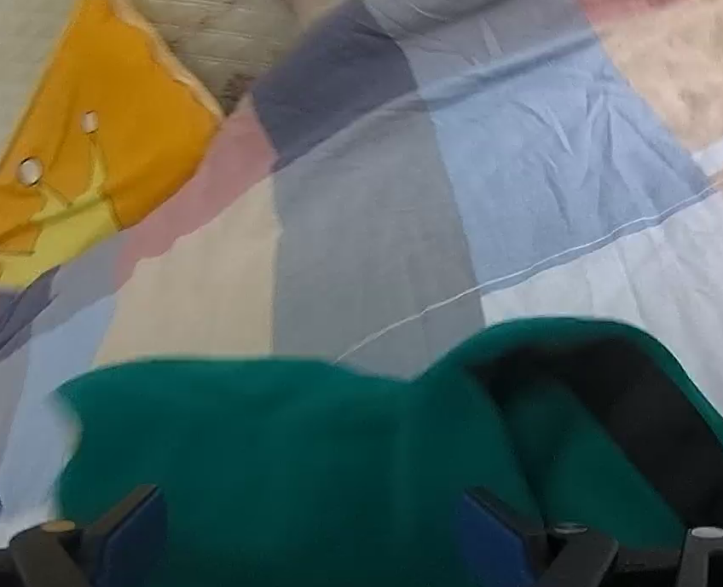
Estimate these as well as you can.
(1) does pixel 215,343 exceed 300 mm in distance from the camera
Write 1 for yes and 0 for no.
Solution: 1
(2) Where along the depth axis is pixel 380,46, counting from the camera? Measure in mm. Just the number.
Solution: 576
(3) Estimate the distance that separates pixel 304,179 and pixel 621,132. Measure in mm. Just the number.
Solution: 286
